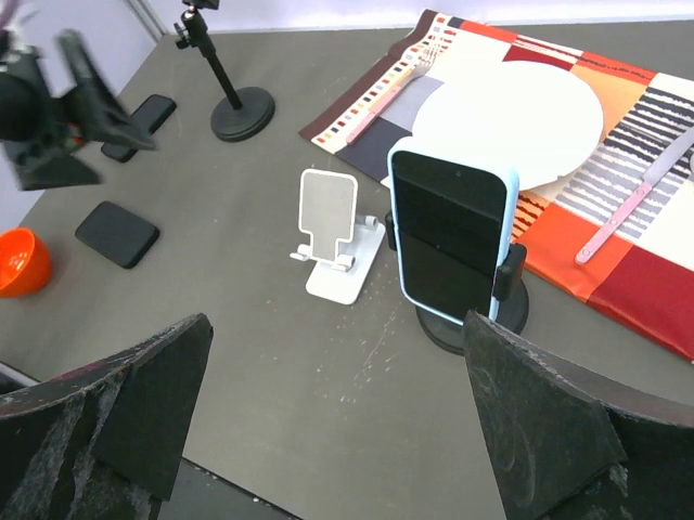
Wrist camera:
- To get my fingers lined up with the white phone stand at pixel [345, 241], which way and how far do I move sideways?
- 0.3 cm right
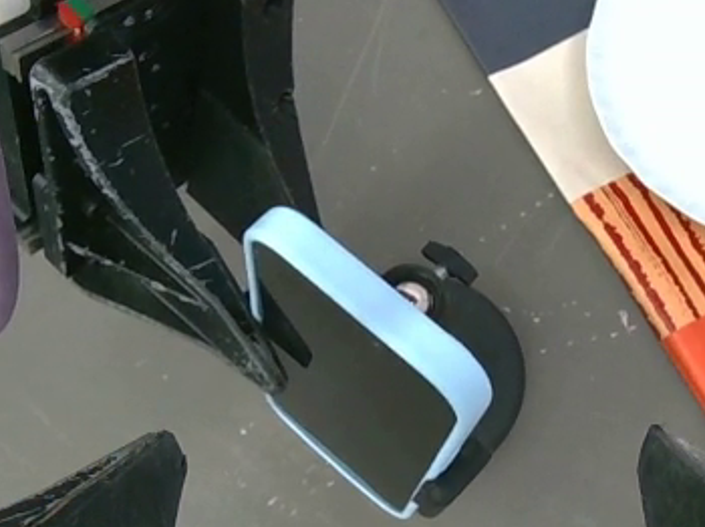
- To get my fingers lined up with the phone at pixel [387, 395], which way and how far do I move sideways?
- 0.8 cm left
